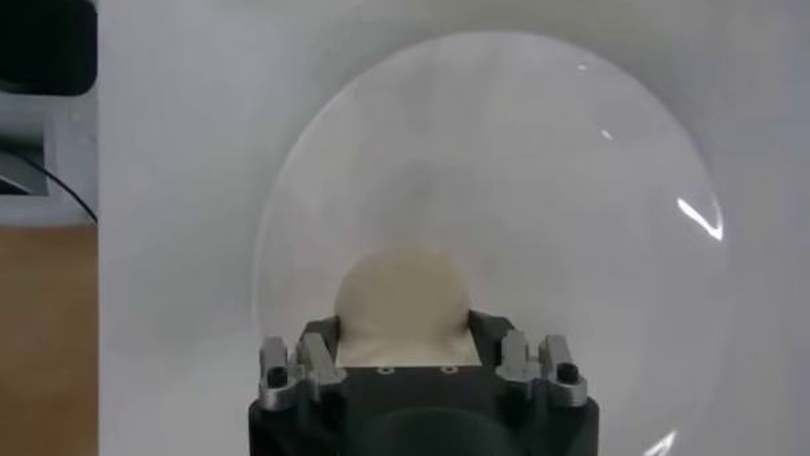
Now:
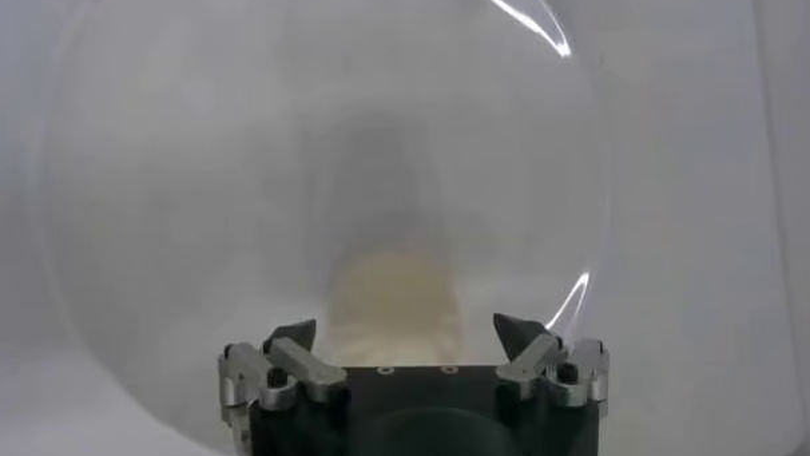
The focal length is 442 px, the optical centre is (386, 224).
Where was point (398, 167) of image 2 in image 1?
[535, 271]
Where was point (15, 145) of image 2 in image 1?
[235, 216]
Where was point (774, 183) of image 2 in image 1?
out of view
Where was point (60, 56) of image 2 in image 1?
[279, 150]
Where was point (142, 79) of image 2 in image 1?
[341, 177]
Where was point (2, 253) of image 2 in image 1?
[212, 301]
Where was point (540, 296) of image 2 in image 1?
[648, 405]
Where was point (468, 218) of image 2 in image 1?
[590, 324]
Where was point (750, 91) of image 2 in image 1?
out of view
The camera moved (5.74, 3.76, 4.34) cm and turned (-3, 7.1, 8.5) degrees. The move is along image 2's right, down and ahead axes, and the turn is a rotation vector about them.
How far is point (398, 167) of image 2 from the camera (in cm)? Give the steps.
Same point in image 1: (535, 271)
Lens distortion: small
With the camera's turn undone = (535, 271) rotated by (3, -7.1, -8.5) degrees = (479, 229)
Parallax in x = 479 - 398 = 81 px
Pixels from centre = 479 - 386 = 93 px
Depth = (focal length · move right - pixels from centre · move ahead) / parallax = (442 · 5.74 - 93 · 4.34) / 81 = (2537.08 - 403.62) / 81 = 2133.46 / 81 = 26.3 cm
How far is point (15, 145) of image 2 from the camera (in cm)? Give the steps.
Same point in image 1: (235, 216)
Lens distortion: small
With the camera's turn undone = (235, 216) rotated by (3, -7.1, -8.5) degrees = (170, 220)
Parallax in x = 170 - 15 = 155 px
Pixels from centre = 170 - 386 = -216 px
Depth = (focal length · move right - pixels from centre · move ahead) / parallax = (442 · 5.74 - (-216) · 4.34) / 155 = (2537.08 - (-937.44)) / 155 = 3474.52 / 155 = 22.4 cm
